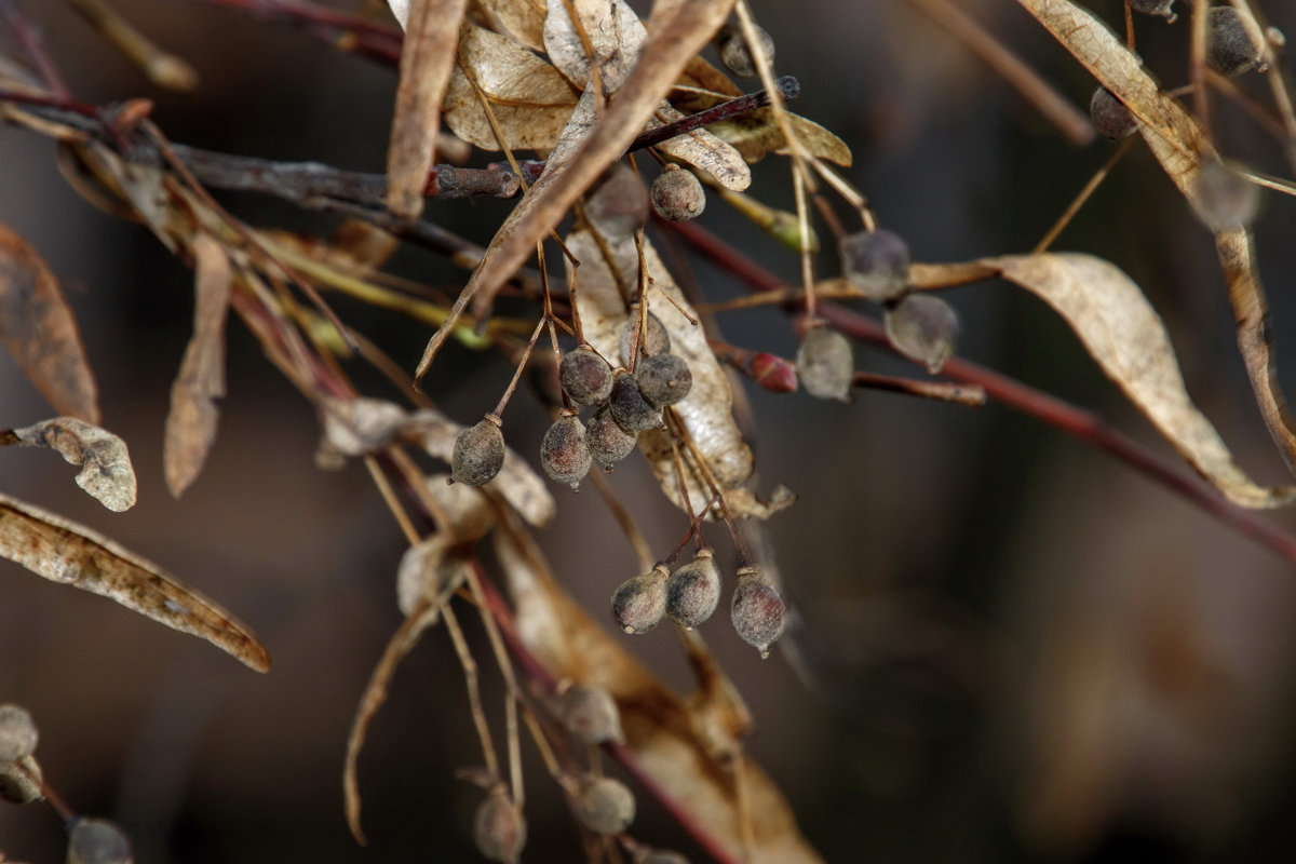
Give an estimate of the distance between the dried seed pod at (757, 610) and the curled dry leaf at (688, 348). 2.5 cm
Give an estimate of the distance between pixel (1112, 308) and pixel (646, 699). 7.0 cm
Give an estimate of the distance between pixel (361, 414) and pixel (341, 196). 2.4 cm
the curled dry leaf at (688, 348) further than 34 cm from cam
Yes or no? no
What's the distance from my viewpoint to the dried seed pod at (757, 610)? 13.0 cm
